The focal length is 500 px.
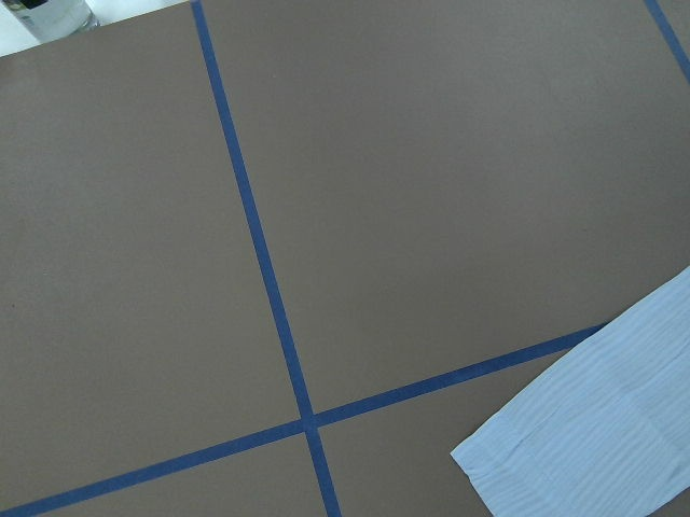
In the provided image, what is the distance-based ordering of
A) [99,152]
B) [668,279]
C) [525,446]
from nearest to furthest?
[525,446] < [668,279] < [99,152]

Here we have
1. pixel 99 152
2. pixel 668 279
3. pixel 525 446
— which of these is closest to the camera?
pixel 525 446

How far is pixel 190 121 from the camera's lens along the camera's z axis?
441 mm

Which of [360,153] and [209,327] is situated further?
[360,153]

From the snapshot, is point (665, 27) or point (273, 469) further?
point (665, 27)

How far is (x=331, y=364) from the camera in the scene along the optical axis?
1.275 ft

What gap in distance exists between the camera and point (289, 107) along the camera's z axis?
1.445ft

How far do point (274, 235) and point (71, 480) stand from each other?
24.2 centimetres

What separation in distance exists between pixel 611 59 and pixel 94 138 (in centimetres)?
46.0

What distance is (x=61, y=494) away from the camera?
0.37 metres

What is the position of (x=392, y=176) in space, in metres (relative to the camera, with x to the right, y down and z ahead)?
(0.040, -0.072, 0.422)

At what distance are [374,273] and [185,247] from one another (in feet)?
0.52

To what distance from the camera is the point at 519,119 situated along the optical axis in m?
0.43

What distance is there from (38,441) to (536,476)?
0.38 m

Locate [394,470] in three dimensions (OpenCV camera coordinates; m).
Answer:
(0.036, 0.154, 0.370)

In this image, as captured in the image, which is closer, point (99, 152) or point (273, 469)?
point (273, 469)

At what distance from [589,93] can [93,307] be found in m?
0.45

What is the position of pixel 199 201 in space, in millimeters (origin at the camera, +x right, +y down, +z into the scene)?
(-123, -50, 424)

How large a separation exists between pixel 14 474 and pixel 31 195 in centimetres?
22.7

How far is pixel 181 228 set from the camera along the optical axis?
0.42 metres

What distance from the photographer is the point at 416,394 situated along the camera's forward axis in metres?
0.38

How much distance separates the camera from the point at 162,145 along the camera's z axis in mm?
437

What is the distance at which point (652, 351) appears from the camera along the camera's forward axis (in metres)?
0.38
